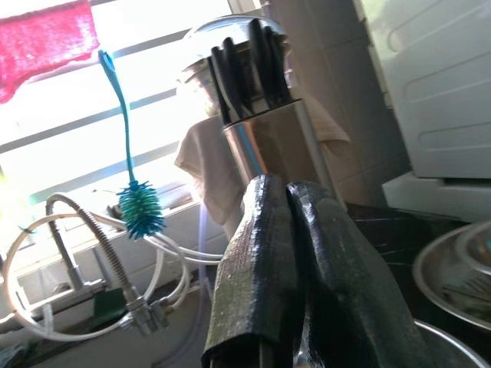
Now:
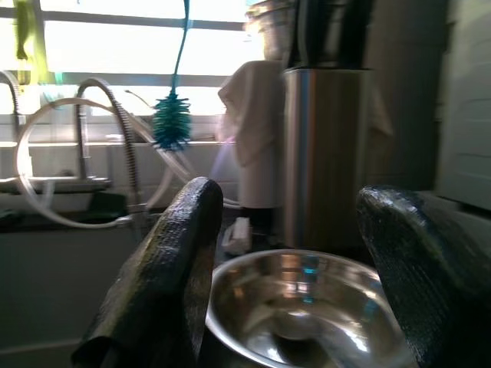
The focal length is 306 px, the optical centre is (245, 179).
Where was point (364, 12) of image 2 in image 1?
[273, 50]
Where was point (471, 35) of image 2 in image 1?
[382, 27]
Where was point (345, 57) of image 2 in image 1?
[271, 97]
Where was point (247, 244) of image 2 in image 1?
hidden
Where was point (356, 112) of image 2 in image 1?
[301, 140]
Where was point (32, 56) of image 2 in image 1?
out of view
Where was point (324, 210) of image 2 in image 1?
hidden
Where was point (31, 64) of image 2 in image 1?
out of view
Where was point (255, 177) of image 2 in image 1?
hidden
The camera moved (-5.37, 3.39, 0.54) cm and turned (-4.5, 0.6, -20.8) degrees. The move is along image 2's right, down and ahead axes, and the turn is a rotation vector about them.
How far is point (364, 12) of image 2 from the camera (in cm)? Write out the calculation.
Same point in image 1: (273, 50)
Lens distortion: small
Without the rotation = (273, 50) rotated by (4.5, -0.6, 20.8) degrees = (321, 40)
Disparity in x = 321 - 364 = -43 px
Pixels from centre = 321 - 245 = 76 px
Depth = (focal length * move right - pixels from centre * move ahead) / disparity = (306 * (-5.37) - 76 * 0.54) / (-43) = (-1643.22 - 41.04) / (-43) = -1684.26 / (-43) = 39.2 cm
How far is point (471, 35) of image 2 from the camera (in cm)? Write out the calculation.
Same point in image 1: (382, 27)
Lens distortion: small
Without the rotation = (382, 27) rotated by (4.5, -0.6, 20.8) degrees = (434, 58)
Disparity in x = 434 - 471 = -37 px
Pixels from centre = 434 - 245 = 189 px
Depth = (focal length * move right - pixels from centre * move ahead) / disparity = (306 * (-5.37) - 189 * 0.54) / (-37) = (-1643.22 - 102.06) / (-37) = -1745.28 / (-37) = 47.2 cm
